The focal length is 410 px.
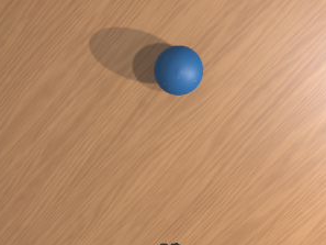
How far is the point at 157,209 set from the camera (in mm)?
375

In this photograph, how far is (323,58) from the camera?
34.5cm

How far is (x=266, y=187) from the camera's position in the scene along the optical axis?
1.206 feet

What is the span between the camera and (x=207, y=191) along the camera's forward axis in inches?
14.57

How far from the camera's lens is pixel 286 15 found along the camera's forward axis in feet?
1.112

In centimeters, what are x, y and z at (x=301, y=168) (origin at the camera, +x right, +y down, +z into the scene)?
(12.3, 4.1, 36.3)

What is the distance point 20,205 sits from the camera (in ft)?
1.240

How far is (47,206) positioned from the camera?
0.377m

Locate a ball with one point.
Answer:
[178, 71]

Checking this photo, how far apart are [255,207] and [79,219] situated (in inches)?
6.31

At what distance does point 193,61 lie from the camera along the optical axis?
1.031ft

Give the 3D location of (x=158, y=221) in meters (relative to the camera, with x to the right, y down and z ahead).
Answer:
(-0.004, 0.091, 0.377)
